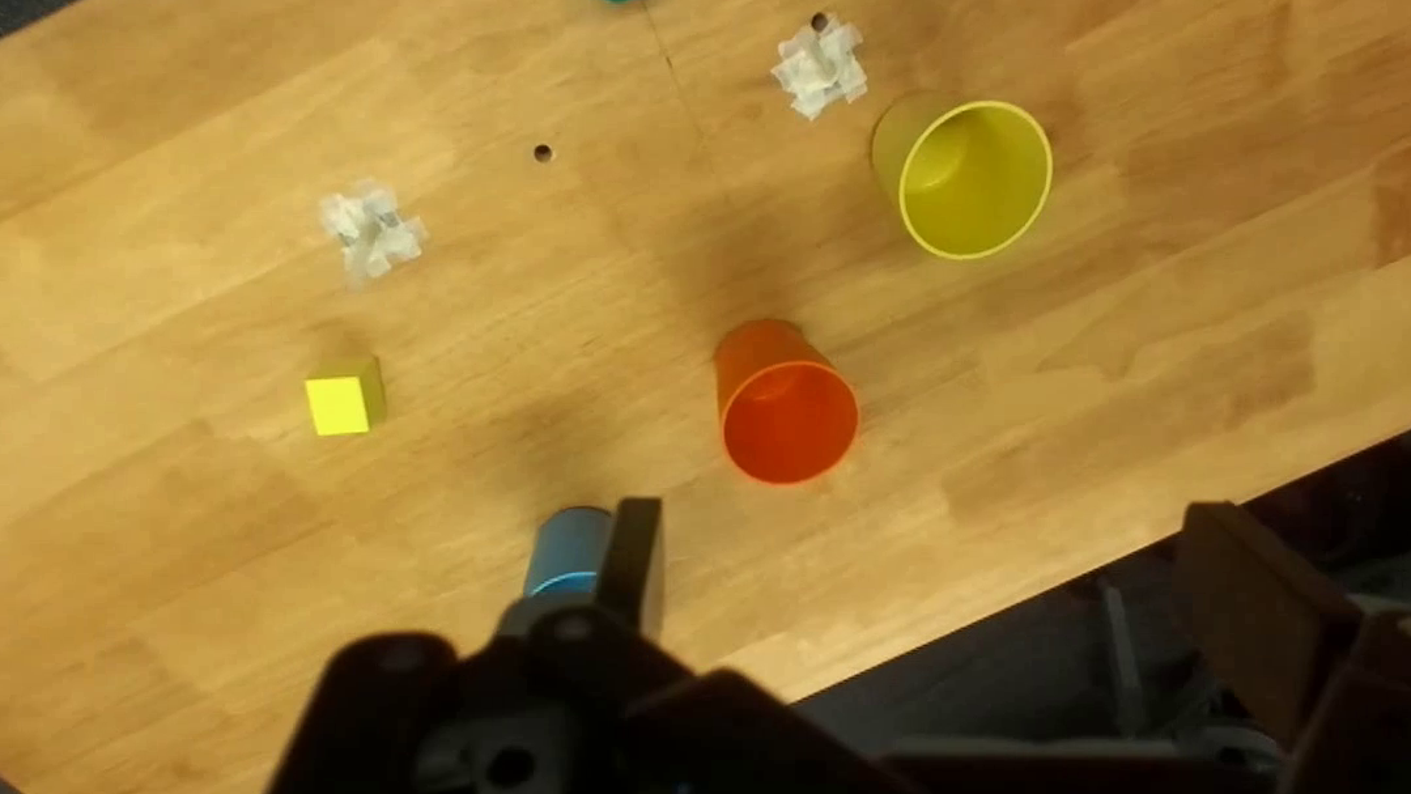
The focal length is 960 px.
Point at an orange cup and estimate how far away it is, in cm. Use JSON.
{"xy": [787, 397], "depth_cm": 59.1}
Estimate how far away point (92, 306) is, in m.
0.506
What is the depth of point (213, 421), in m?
0.548
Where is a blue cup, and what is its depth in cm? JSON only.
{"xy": [572, 536], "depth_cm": 57.7}
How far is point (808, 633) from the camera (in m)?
0.704
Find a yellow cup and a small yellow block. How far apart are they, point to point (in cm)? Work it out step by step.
Yellow cup: at (961, 155), depth ≈ 53.8 cm
Small yellow block: at (345, 386), depth ≈ 52.1 cm
Difference across the image ≈ 36.3 cm
Depth difference = 53.8 - 52.1 = 1.7 cm
Straight-line distance = √(difference across the image² + depth difference²) = √(36.3² + 1.7²) = 36.3 cm
